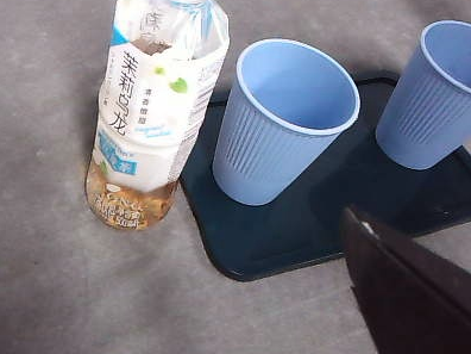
Left or right of the claw is the tray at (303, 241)? right
How far is the little pale amber tea displaced sideways from the gripper fingers? 2mm to the left
Is the tray still farther away than 360mm along the line the tool tip is pointing? Answer yes or no. no
How deep is the little pale amber tea relative to the fingertips, in the gripper's pointing direction? 159mm
